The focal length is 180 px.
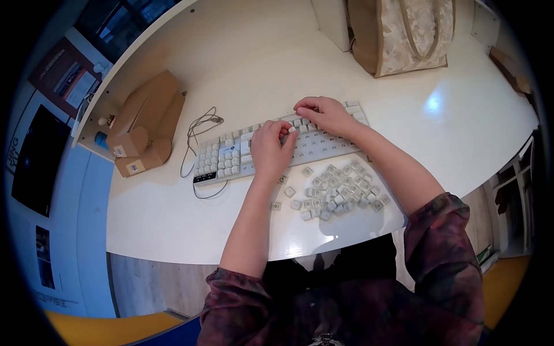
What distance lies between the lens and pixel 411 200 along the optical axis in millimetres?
212

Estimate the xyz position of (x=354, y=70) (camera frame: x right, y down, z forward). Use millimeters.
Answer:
(223, -272, 396)

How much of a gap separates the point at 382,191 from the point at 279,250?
0.726 ft

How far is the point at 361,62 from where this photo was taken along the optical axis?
37.9 centimetres

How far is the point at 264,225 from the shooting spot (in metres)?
0.31

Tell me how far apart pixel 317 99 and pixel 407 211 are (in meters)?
0.26

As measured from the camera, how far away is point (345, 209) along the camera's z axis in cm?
28.8

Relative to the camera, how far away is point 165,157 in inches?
19.63

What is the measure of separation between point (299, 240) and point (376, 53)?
1.446 feet

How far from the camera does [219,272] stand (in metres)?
0.27

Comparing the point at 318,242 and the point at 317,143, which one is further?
the point at 317,143

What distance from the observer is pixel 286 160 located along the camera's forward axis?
33.0 centimetres

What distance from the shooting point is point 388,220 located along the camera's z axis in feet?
0.86

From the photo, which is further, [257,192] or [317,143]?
[317,143]

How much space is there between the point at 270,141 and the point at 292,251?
20.8 centimetres

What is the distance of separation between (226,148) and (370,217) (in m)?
0.35

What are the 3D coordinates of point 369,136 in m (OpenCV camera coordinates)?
(0.160, -0.054, 0.259)

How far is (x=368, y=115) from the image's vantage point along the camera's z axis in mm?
393

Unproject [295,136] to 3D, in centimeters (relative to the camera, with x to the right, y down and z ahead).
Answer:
(4.5, -6.6, 35.3)

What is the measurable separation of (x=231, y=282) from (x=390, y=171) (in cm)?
31.2
